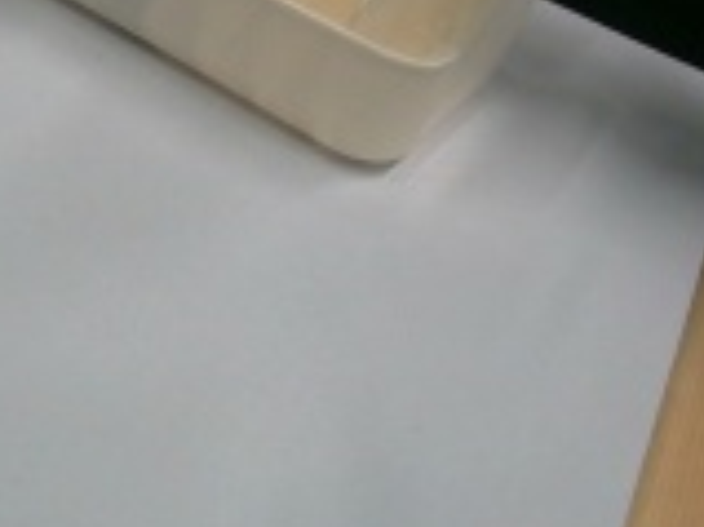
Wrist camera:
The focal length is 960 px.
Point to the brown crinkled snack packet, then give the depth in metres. I can't tell, because I don't see any brown crinkled snack packet.
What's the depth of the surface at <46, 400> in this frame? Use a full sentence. Looking through the camera, the surface at <46, 400> is about 0.230 metres away.
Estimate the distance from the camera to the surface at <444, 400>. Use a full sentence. The surface at <444, 400> appears at a camera distance of 0.279 metres.
